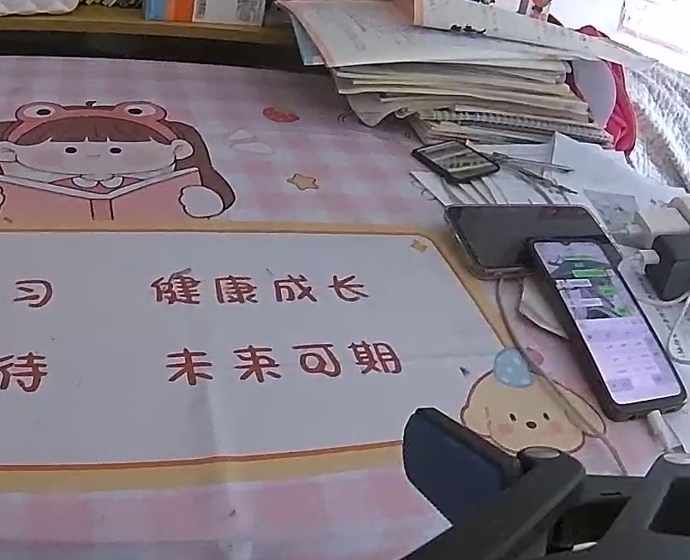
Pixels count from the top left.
Query: From the camera, how far is the mat at 132,345?
Result: 33.0 cm.
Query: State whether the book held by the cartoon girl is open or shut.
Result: The book is open.
Query: Kindly provide the distance between the mat at 132,345 and the spot at 331,458.
Result: Looks like 12.3 cm.
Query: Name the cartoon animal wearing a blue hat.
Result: a puppy
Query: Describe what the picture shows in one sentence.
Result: A desk with a pink cartoon-patterned cover holds a stack of papers and books, phones and charging cables, with part of a black gripper at the bottom right.
Query: how far away is the spot at 331,458 from the camera in this shot
Result: It's about 30.8 cm away.
